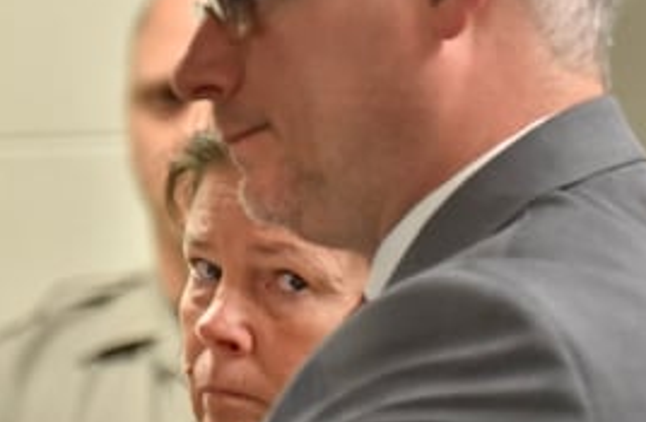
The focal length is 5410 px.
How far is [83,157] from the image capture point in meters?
5.82

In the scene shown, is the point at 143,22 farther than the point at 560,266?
Yes

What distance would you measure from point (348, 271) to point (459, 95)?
0.85 metres

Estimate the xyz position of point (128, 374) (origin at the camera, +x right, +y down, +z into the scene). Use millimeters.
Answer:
(-183, 155, 5114)

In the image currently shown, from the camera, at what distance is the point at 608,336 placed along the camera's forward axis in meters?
2.50

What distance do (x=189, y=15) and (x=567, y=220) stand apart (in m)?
2.58

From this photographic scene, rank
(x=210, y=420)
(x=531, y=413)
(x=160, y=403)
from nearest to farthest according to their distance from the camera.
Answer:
(x=531, y=413)
(x=210, y=420)
(x=160, y=403)

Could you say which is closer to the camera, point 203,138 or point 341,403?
point 341,403

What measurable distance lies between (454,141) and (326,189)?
8 cm

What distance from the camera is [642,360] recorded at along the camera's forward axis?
8.26ft

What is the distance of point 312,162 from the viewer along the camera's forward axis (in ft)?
9.03

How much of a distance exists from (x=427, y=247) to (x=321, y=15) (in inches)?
5.1

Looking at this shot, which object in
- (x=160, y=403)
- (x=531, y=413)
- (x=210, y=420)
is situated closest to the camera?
(x=531, y=413)

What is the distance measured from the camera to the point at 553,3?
2.77m

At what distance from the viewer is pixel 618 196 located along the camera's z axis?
2.71 meters

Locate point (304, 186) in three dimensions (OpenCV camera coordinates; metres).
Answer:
(-0.01, -0.01, 2.77)

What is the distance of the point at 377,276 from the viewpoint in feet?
9.15

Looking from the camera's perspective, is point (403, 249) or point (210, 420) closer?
point (403, 249)

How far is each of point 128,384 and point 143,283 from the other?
0.20m

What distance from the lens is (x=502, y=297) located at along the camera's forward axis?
247cm

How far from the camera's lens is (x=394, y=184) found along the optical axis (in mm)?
2741

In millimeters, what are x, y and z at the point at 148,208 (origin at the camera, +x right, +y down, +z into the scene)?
(-172, -2, 5335)

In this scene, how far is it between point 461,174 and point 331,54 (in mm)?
90
